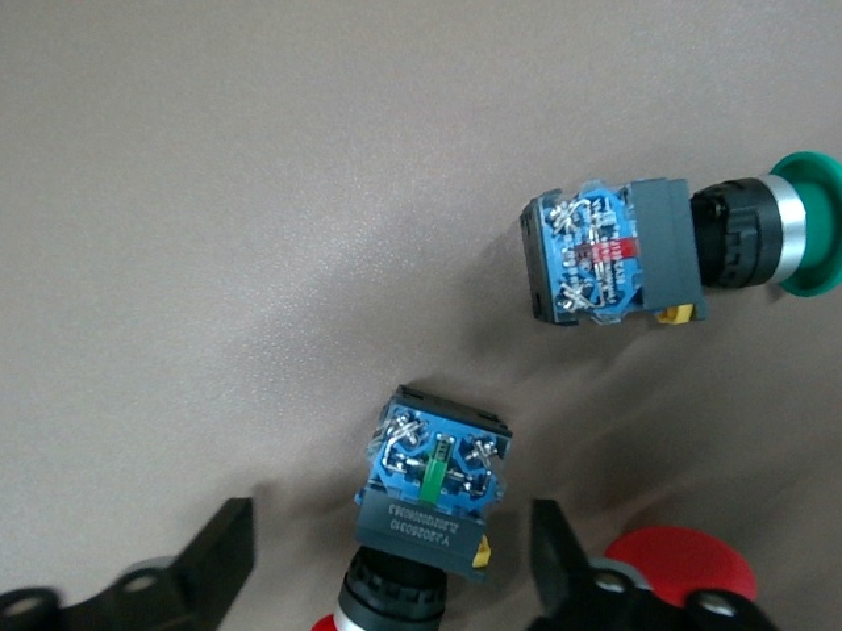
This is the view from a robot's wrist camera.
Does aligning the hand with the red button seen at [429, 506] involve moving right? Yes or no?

Yes.

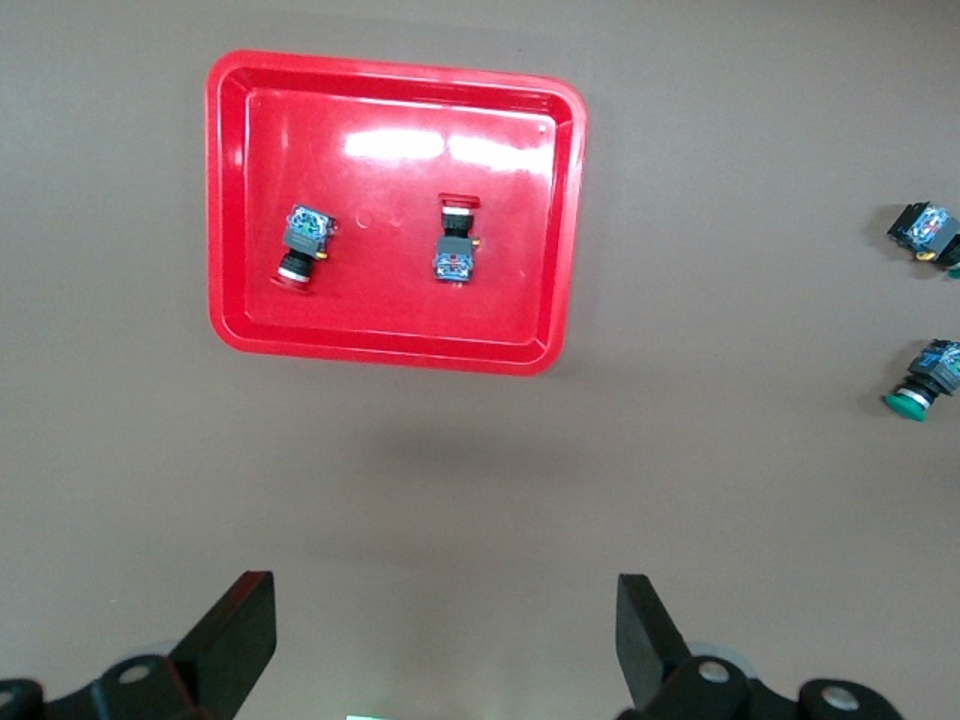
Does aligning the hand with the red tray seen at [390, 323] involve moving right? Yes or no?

No.

